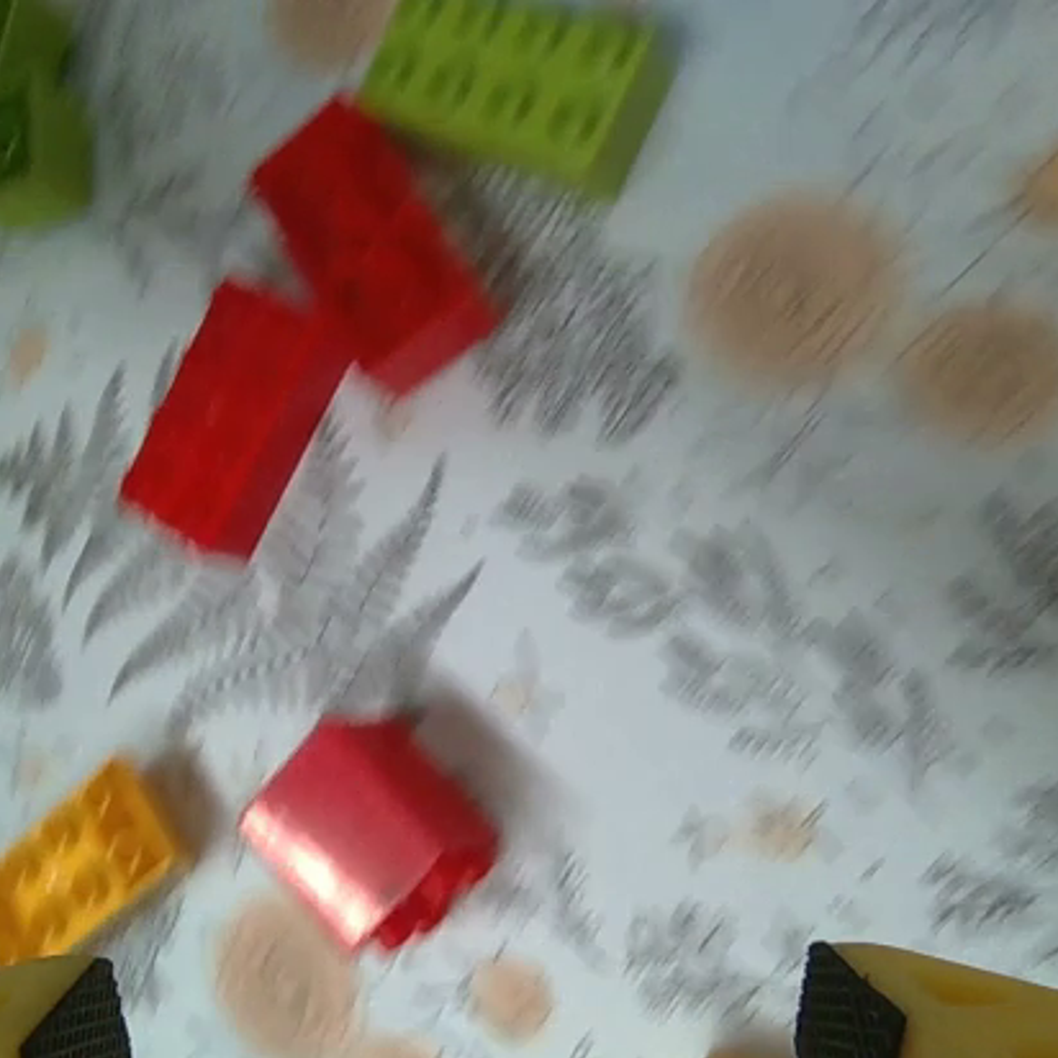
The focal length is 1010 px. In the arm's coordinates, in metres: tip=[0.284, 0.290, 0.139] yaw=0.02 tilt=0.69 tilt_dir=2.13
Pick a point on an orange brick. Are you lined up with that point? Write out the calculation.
Orange brick: pixel (78, 861)
Where the gripper would land if it went straight down: (691, 860)
Error right in the image ≈ -0.146 m
Error up in the image ≈ -0.002 m
Image right, in the arm's axes = (cos(yaw), sin(yaw)) = (cos(0.02), sin(0.02)) = (1.000, 0.020)
Image up, in the arm's axes = (-sin(yaw), cos(yaw)) = (-0.020, 1.000)
Move = error right · image right + error up · image up = -0.146 · (1.000, 0.020) + (-0.002) · (-0.020, 1.000) = (-0.146, -0.005) m
New position = tip + move = (0.284, 0.290) + (-0.146, -0.005) = (0.138, 0.285) m
Distance to move = √((-0.146)² + (-0.005)²) = 0.146 m
Lined up (within 0.02 m)? 0.146 ≥ 0.02, so no
